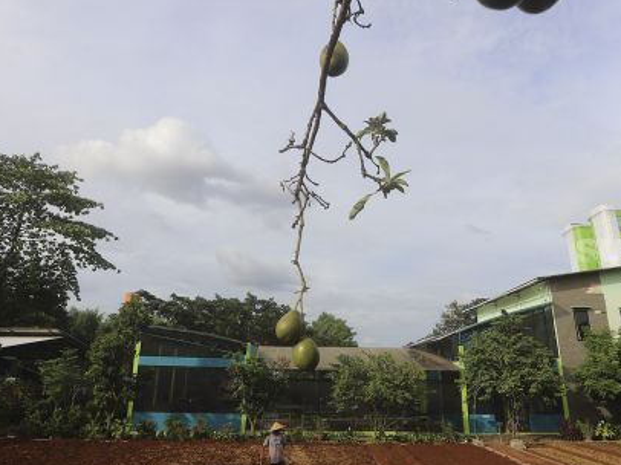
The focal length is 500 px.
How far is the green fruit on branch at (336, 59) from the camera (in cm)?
176.3
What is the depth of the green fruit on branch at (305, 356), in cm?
194.5
